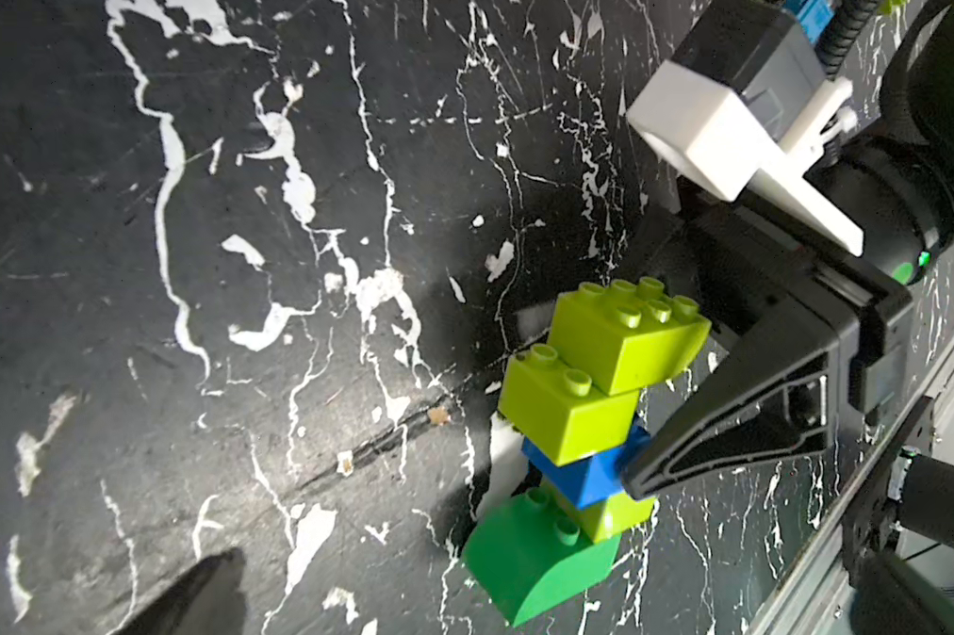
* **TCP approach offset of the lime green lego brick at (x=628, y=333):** 9.2 centimetres
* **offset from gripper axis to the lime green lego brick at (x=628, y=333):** 2.2 centimetres right, then 2.1 centimetres down
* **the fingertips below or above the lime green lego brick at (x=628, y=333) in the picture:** below
